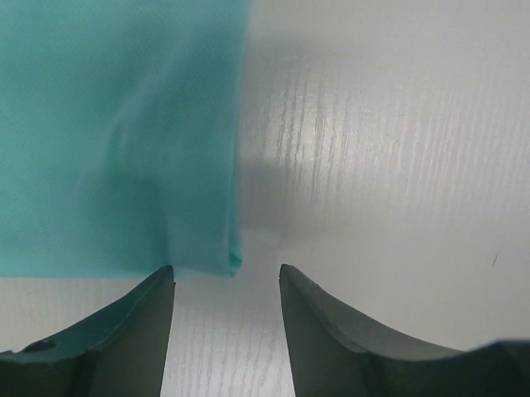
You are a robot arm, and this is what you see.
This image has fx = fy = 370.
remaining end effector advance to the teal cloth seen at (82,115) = 1.8 inches
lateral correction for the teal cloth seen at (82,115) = Left
